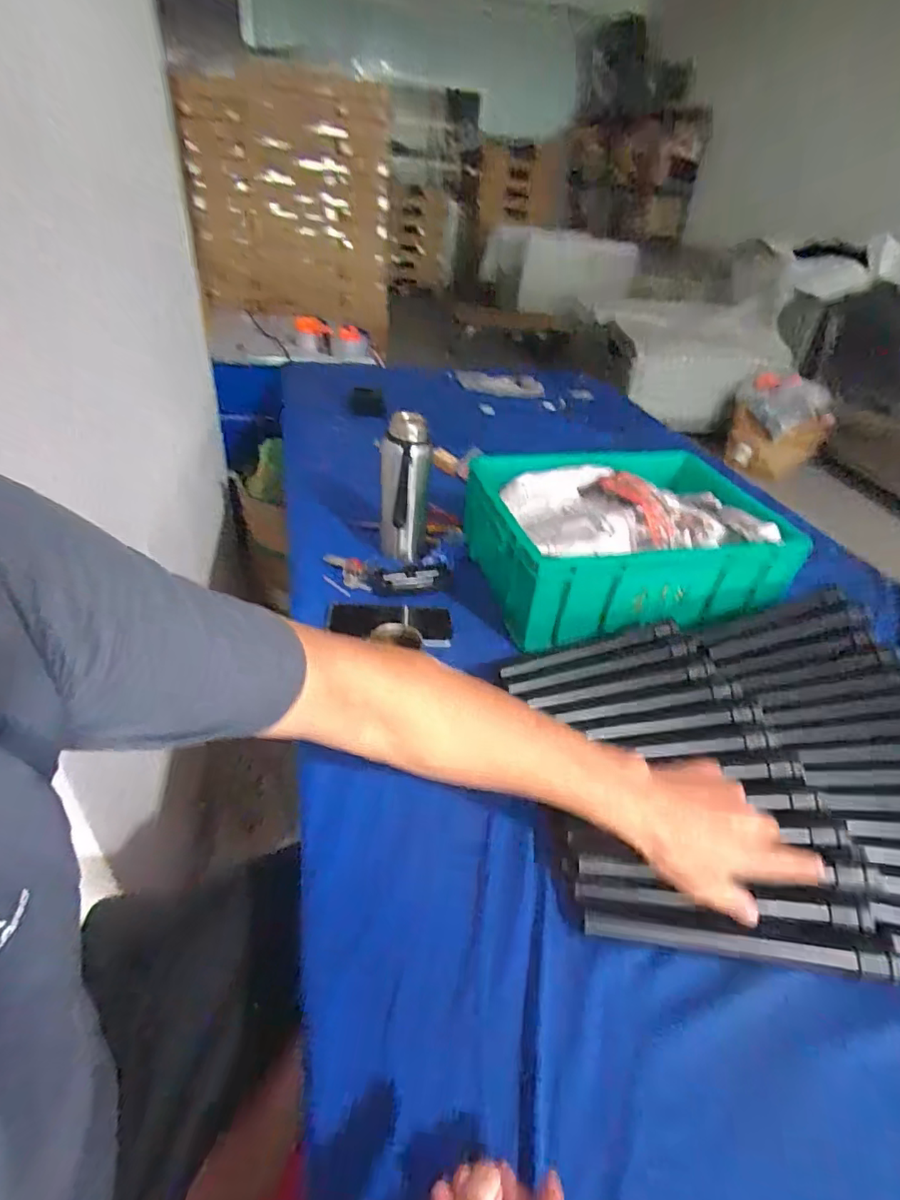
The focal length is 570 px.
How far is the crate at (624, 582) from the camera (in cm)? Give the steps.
Endpoints: (467, 550), (811, 541)
Real span ≈ 50.8 cm
Span in the image = √((811 - 467)² + (550 - 541)²) = 344 px
Depth = focal length · real span / span in the image = 570 · 50.8 / 344 = 84.2 cm
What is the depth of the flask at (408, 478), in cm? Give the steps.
Endpoints: (405, 411), (405, 564)
Real span ≈ 22.7 cm
Span in the image = 564 - 411 = 153 px
Depth = focal length · real span / span in the image = 570 · 22.7 / 153 = 84.6 cm
